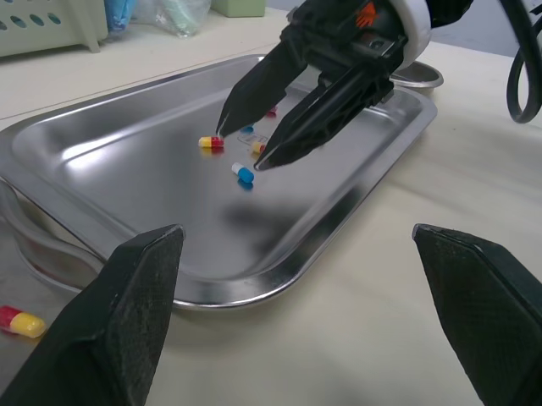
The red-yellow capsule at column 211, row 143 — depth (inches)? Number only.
9.9

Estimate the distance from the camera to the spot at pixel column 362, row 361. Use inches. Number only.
5.2

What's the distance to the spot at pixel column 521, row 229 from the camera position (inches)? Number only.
8.0

